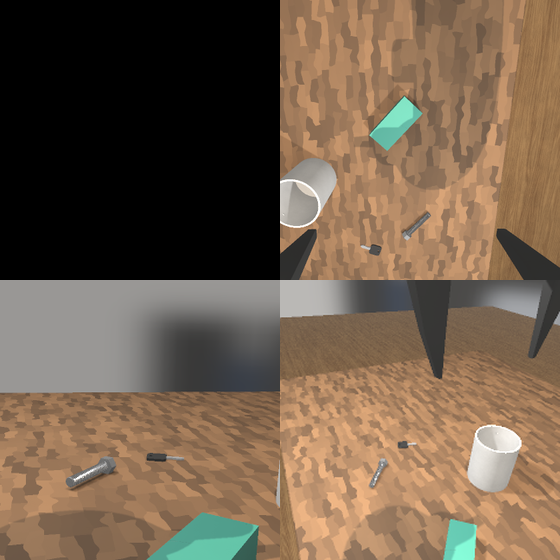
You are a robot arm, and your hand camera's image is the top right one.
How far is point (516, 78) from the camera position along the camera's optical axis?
42.88 inches

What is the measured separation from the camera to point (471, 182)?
0.449 m

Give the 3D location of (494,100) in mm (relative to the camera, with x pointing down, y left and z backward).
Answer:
(-68, -124, -414)

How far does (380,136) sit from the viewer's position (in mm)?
378

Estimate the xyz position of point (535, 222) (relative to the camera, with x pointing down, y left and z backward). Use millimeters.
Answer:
(435, -599, -1290)

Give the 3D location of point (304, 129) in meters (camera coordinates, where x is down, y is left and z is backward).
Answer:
(-0.019, 0.209, -0.391)

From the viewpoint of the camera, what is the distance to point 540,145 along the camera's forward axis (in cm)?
118.2

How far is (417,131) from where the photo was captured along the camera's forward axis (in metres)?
0.413

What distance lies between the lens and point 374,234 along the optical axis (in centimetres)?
45.8

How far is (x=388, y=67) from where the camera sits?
1.251 ft

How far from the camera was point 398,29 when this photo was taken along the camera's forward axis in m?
0.369

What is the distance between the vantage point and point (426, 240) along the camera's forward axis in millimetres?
472
